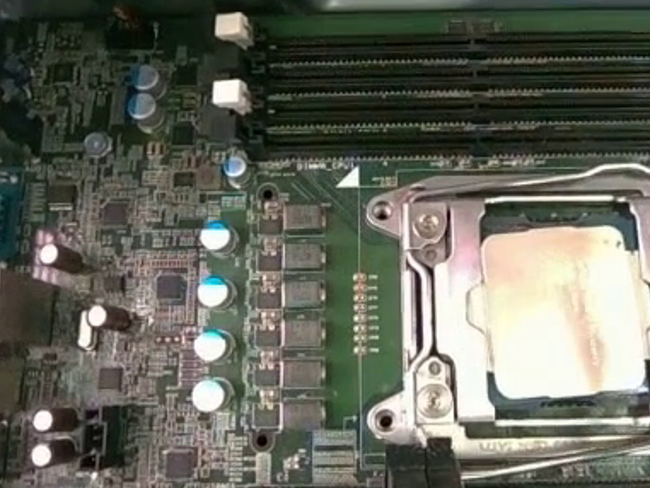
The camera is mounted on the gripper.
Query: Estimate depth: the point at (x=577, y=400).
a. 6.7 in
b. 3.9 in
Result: a.
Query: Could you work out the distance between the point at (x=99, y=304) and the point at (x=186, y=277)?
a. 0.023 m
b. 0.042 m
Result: a.
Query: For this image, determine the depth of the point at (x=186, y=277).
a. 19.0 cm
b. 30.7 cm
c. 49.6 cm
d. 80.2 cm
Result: a.
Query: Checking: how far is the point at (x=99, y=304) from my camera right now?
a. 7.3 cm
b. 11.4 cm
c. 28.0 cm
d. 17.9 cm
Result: d.
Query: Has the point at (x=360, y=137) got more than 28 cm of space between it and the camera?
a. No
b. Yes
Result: a.
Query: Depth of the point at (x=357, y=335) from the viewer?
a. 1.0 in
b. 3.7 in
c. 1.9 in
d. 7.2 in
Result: d.
